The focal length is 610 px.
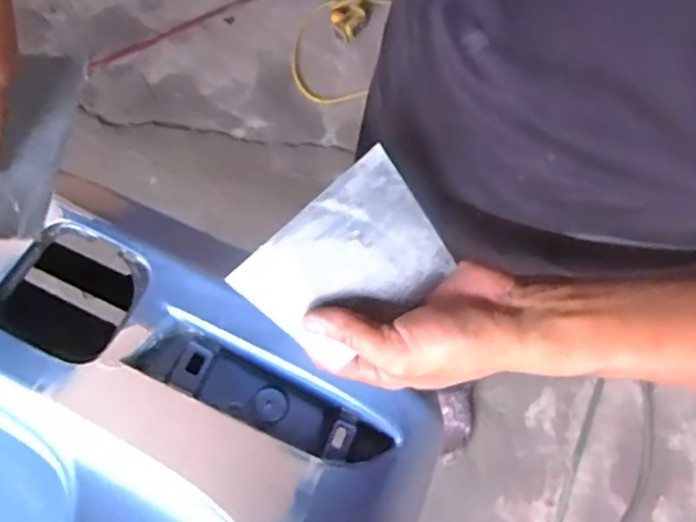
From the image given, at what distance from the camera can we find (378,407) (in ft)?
1.42

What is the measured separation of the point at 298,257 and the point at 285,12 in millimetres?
1285

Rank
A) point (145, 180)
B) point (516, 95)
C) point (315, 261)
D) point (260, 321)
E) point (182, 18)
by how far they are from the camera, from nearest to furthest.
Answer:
point (516, 95) → point (315, 261) → point (260, 321) → point (145, 180) → point (182, 18)

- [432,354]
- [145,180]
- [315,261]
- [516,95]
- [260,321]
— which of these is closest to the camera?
[516,95]

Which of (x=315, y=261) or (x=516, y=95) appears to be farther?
(x=315, y=261)

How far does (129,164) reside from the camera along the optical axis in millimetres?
1353

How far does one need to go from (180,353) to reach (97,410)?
65 millimetres

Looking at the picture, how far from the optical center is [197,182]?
53.48 inches

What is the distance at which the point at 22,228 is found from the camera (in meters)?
0.39

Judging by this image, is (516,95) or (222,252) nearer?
(516,95)

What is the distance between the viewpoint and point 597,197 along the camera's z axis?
32.2 centimetres

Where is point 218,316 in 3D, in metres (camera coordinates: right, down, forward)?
(-0.089, 0.038, 0.417)

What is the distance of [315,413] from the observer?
17.37 inches

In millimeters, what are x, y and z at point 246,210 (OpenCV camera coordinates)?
(-219, -109, 1325)

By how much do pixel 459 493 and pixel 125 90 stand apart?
115.3 centimetres

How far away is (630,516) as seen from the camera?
1.15 metres

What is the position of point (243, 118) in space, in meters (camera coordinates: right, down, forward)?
(-0.243, -0.331, 1.432)

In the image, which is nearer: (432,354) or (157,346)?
(432,354)

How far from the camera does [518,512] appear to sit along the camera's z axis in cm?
117.6

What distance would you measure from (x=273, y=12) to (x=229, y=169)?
1.407 ft

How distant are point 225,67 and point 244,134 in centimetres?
18.2

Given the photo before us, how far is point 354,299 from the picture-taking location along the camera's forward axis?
38.2 centimetres

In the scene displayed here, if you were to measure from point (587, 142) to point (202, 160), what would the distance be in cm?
119.0
